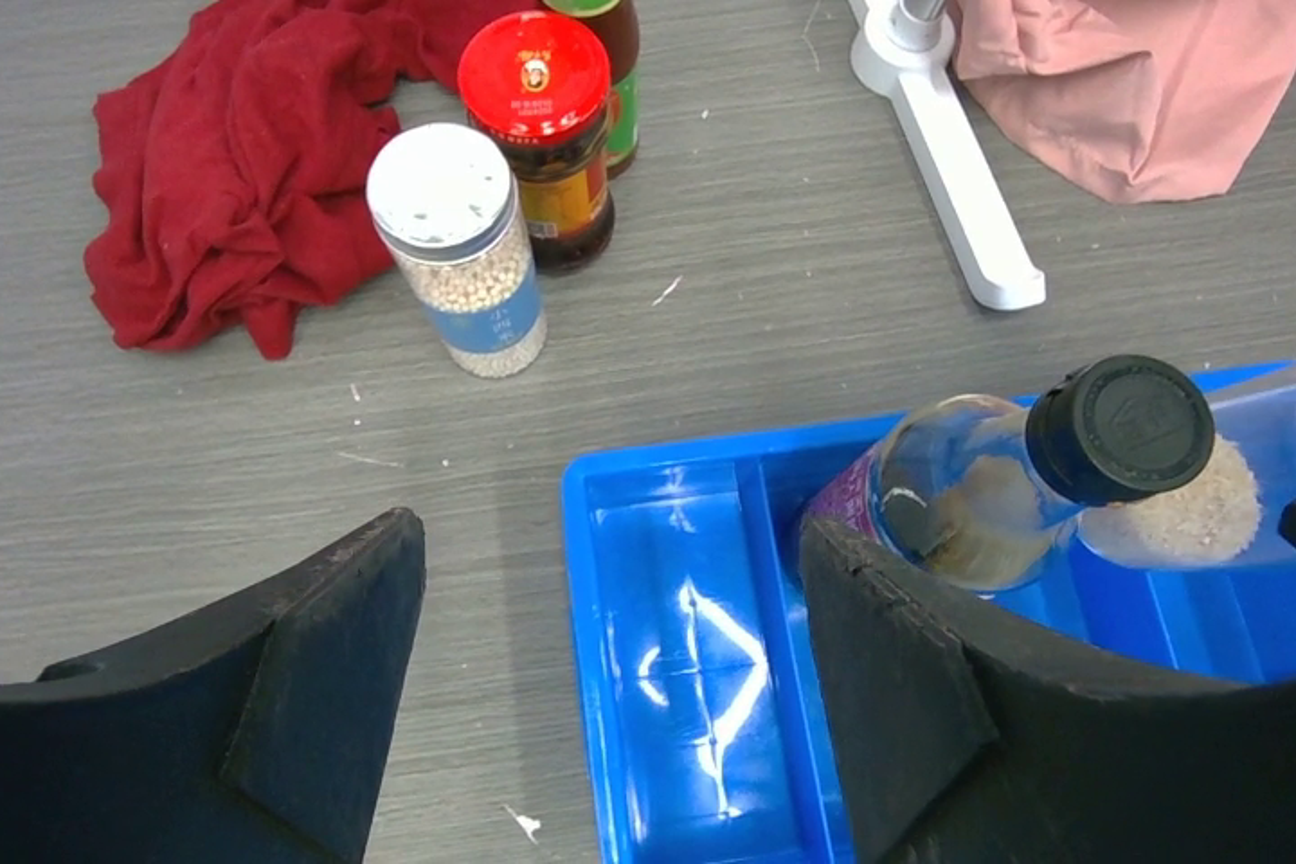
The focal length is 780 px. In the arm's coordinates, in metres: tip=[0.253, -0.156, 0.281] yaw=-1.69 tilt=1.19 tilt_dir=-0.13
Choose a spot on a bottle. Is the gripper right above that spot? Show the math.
Bottle: pixel (985, 472)
Going straight down, the gripper lands at: (606, 616)
Offset right in the picture ~ 0.104 m
Offset up in the picture ~ 0.028 m
Picture right, in the arm's axes = (cos(yaw), sin(yaw)) = (cos(-1.69), sin(-1.69)) = (-0.119, -0.993)
Picture up, in the arm's axes = (-sin(yaw), cos(yaw)) = (0.993, -0.119)
Move = offset right * picture right + offset up * picture up = 0.104 * (-0.119, -0.993) + 0.028 * (0.993, -0.119) = (0.015, -0.107) m
Goal = tip + move = (0.253, -0.156) + (0.015, -0.107) = (0.268, -0.263) m
Distance to move = sqrt(0.015**2 + (-0.107)**2) = 0.108 m
Lined up (within 0.02 m)? 0.108 >= 0.02, so no
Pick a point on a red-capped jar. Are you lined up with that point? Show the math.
Red-capped jar: pixel (535, 72)
Going straight down, the gripper lands at: (606, 616)
Offset right in the picture ~ -0.032 m
Offset up in the picture ~ 0.222 m
Picture right, in the arm's axes = (cos(yaw), sin(yaw)) = (cos(-1.69), sin(-1.69)) = (-0.119, -0.993)
Picture up, in the arm's axes = (-sin(yaw), cos(yaw)) = (0.993, -0.119)
Move = offset right * picture right + offset up * picture up = -0.032 * (-0.119, -0.993) + 0.222 * (0.993, -0.119) = (0.224, 0.005) m
Goal = tip + move = (0.253, -0.156) + (0.224, 0.005) = (0.477, -0.151) m
Distance to move = sqrt(0.224**2 + 0.005**2) = 0.224 m
Lined up (within 0.02 m)? 0.224 >= 0.02, so no
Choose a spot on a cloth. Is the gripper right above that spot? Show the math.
Cloth: pixel (243, 134)
Going straight down, the gripper lands at: (606, 616)
Offset right in the picture ~ -0.193 m
Offset up in the picture ~ 0.251 m
Picture right, in the arm's axes = (cos(yaw), sin(yaw)) = (cos(-1.69), sin(-1.69)) = (-0.119, -0.993)
Picture up, in the arm's axes = (-sin(yaw), cos(yaw)) = (0.993, -0.119)
Move = offset right * picture right + offset up * picture up = -0.193 * (-0.119, -0.993) + 0.251 * (0.993, -0.119) = (0.272, 0.162) m
Goal = tip + move = (0.253, -0.156) + (0.272, 0.162) = (0.525, 0.006) m
Distance to move = sqrt(0.272**2 + 0.162**2) = 0.317 m
Lined up (within 0.02 m)? 0.317 >= 0.02, so no
